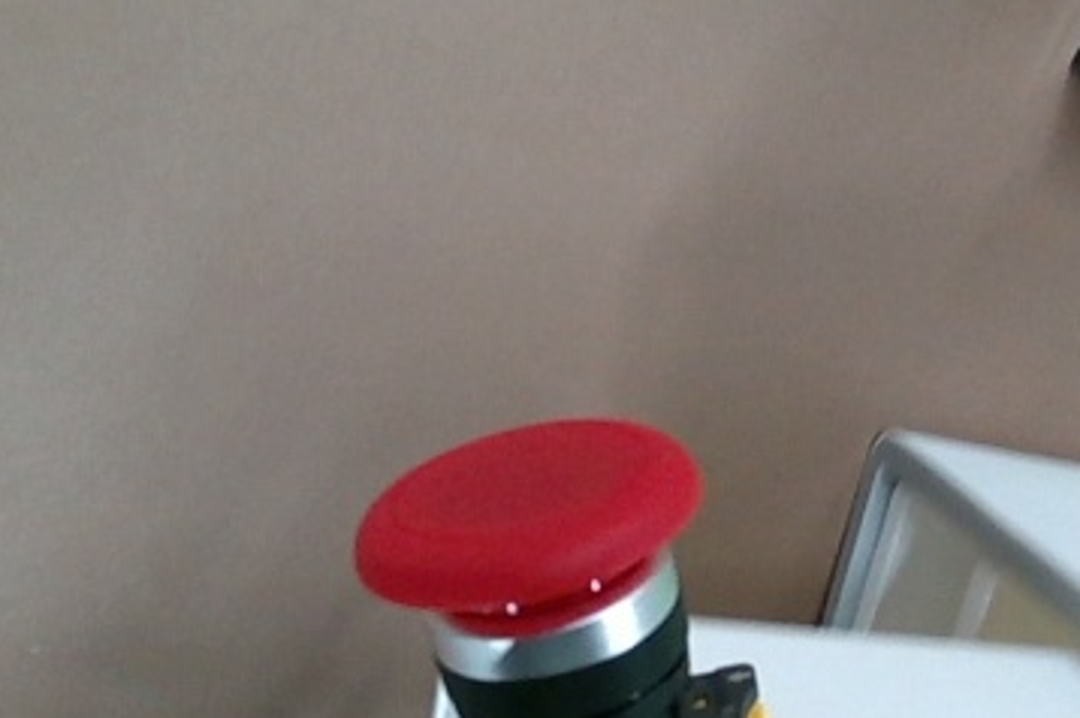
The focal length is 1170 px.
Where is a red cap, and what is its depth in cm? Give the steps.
Pixel: (514, 532)
Edges: (361, 571), (700, 486)
Apparent size = sqrt((700 - 361)^2 + (571 - 486)^2) = 349 px
Real size ≈ 3.9 cm
Depth = focal length * real size / apparent size = 1170 * 3.9 / 349 = 13.1 cm
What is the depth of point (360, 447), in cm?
38.7
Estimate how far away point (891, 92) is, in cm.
38.1
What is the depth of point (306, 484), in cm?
38.7
